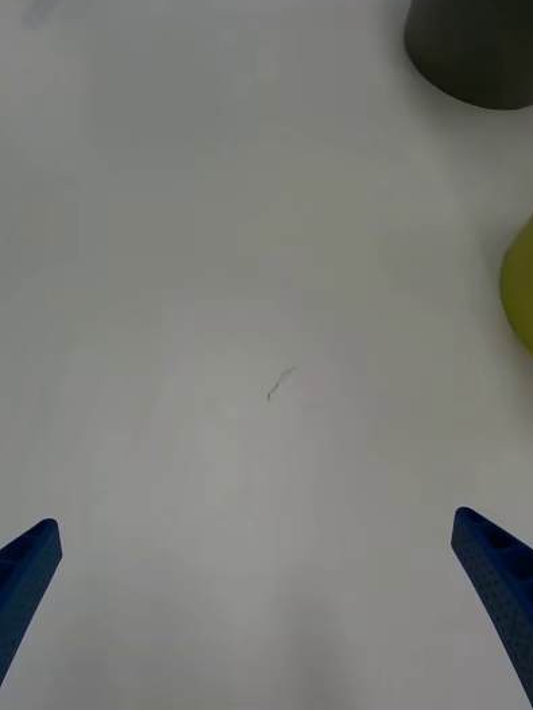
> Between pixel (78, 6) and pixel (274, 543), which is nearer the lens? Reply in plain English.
In the comparison between pixel (274, 543) and pixel (78, 6), the closer to the camera is pixel (274, 543).
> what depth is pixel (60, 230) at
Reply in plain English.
The camera is separated from pixel (60, 230) by 15.4 inches.
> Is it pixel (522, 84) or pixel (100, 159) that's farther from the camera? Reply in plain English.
Between pixel (522, 84) and pixel (100, 159), the greater distance from the camera belongs to pixel (522, 84).
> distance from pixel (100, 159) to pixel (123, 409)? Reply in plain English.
The segment joining pixel (100, 159) and pixel (123, 409) has a length of 8.2 inches.
